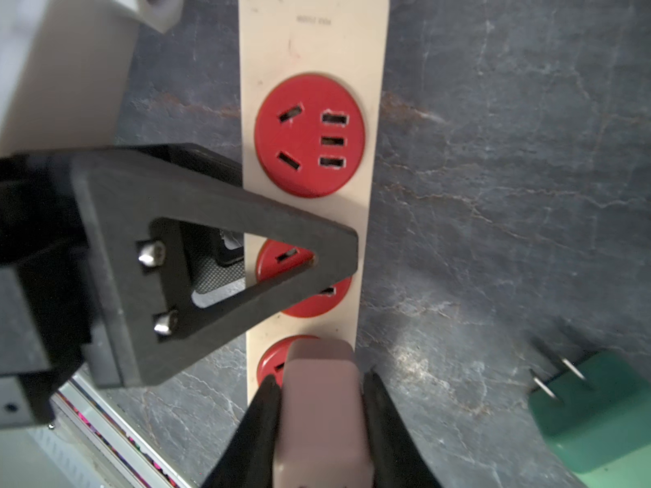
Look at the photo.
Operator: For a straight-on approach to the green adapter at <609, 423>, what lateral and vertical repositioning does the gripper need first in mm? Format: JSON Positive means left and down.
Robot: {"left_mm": -104, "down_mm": 11}
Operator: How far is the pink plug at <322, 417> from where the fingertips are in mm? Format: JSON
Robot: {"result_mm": 24}
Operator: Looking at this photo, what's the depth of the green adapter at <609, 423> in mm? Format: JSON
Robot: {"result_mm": 98}
